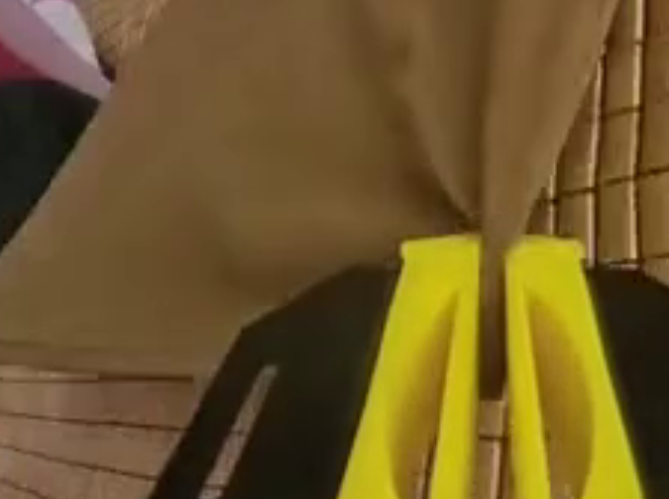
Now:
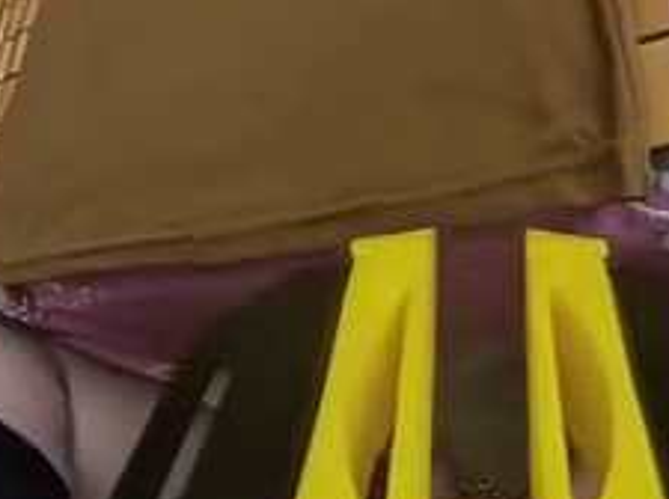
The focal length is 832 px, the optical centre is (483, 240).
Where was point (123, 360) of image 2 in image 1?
out of view
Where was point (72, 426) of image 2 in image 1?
out of view
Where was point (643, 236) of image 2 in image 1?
out of view
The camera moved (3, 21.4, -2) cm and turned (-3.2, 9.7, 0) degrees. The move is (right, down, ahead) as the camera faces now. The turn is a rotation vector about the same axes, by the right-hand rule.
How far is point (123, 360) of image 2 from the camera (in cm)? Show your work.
In image 1: out of view, so can't triangulate
Depth by eye ≈ 57.6 cm
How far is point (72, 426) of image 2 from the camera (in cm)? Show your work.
In image 1: out of view, so can't triangulate
Depth by eye ≈ 55.4 cm
